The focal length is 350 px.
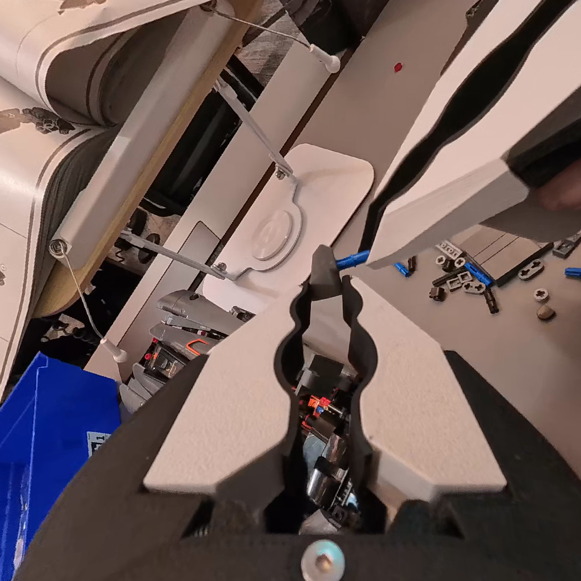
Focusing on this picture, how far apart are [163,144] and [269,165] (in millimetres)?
231

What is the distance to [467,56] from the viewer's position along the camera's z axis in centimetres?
11.5

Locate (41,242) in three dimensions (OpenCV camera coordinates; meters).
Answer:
(-0.164, -0.029, 0.259)

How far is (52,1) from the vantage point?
216 millimetres

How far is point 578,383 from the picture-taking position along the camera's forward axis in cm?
16.8

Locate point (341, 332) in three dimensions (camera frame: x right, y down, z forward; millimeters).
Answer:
(46, 38, 293)

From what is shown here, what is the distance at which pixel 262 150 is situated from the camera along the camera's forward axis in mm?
522

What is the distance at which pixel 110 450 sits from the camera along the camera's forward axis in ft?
0.23

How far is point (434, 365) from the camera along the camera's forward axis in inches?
3.34

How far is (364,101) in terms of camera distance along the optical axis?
1.317 ft

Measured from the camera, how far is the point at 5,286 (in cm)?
27.4

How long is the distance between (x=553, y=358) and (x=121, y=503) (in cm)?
21.5

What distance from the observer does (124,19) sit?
21.5cm

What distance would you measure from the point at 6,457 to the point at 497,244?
27.41 inches

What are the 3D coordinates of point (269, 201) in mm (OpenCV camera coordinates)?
(-20, -104, 444)
